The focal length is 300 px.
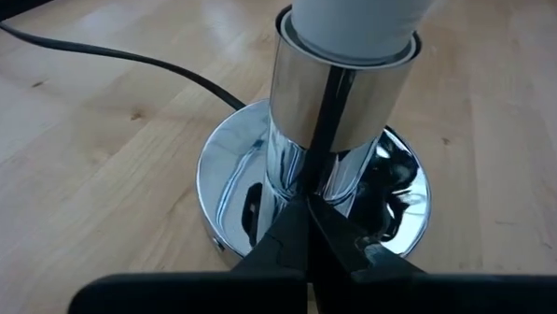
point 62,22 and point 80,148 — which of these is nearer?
point 80,148

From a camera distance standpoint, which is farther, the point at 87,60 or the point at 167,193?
the point at 87,60

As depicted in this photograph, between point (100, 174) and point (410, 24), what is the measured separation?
0.171 metres

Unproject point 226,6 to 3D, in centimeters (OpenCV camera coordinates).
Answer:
(-5.3, -15.2, 30.4)

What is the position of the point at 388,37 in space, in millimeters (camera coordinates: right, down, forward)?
(28, -30, 76)

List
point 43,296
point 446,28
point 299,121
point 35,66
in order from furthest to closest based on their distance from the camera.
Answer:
point 446,28
point 35,66
point 43,296
point 299,121

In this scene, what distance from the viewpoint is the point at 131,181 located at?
0.555 feet

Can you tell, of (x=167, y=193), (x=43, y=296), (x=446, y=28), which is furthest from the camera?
(x=446, y=28)

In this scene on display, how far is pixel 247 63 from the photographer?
24.4 cm

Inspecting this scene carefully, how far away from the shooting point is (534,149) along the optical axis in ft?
0.646

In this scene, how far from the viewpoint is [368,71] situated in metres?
0.080

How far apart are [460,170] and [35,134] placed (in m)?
0.265

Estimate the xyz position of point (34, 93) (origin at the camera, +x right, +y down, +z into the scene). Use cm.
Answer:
(-17.1, -4.4, 20.9)

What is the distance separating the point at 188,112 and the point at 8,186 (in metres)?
0.107

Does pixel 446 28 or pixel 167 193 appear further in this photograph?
pixel 446 28

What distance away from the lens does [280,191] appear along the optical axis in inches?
4.74

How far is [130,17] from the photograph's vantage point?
0.277 metres

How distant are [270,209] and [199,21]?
0.745 feet

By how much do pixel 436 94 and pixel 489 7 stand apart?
0.188 meters

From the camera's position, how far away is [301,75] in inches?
3.38

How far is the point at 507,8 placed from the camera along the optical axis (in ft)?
1.077

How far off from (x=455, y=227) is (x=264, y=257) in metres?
0.138

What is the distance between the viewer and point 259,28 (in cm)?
27.9
